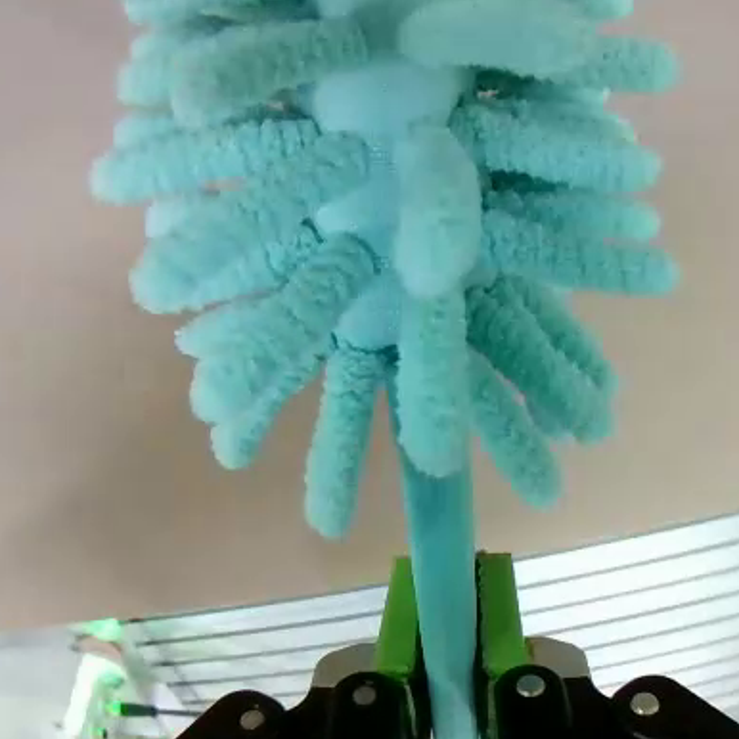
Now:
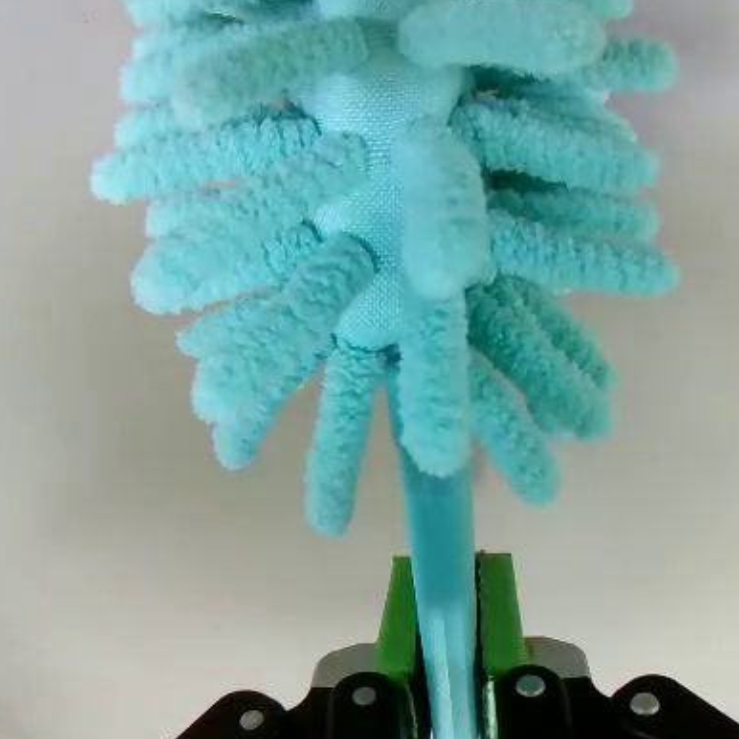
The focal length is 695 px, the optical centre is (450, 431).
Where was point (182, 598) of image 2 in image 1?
hidden
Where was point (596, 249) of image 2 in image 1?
moved
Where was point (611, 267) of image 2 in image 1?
moved
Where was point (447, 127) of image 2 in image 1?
moved
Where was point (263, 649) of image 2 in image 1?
hidden
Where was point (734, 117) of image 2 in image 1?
out of view
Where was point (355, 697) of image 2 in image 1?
on the gripper
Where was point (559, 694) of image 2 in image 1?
on the gripper
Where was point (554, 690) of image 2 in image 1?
on the gripper
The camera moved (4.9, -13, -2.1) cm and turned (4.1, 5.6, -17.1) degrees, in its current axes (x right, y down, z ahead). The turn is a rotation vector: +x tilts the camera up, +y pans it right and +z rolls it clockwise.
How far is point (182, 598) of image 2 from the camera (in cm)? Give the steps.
In image 1: hidden, so can't triangulate
Estimated depth: about 25.5 cm
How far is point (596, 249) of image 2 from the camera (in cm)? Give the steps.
In image 1: it moved, so can't triangulate
Estimated depth: about 9.6 cm
